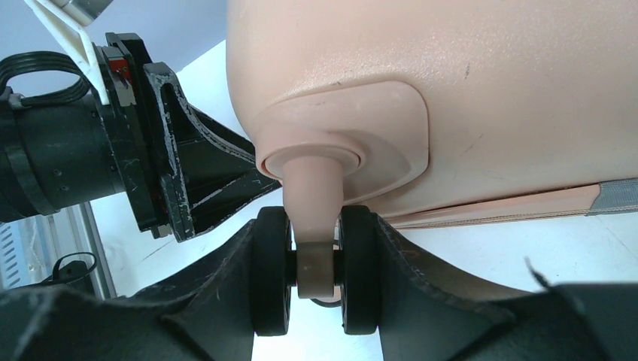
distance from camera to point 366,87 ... 11.6 cm
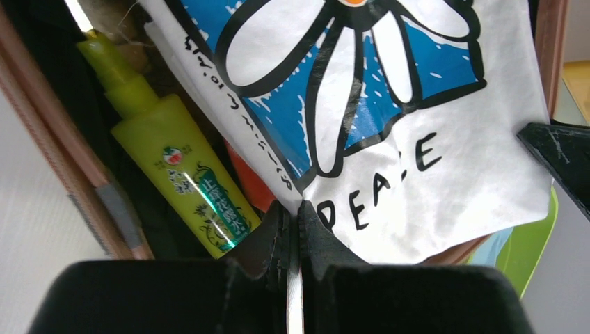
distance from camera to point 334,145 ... 18.6 cm
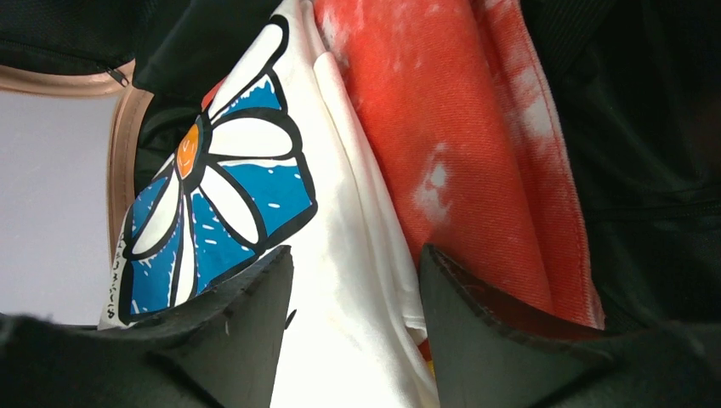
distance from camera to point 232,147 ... 20.7 cm
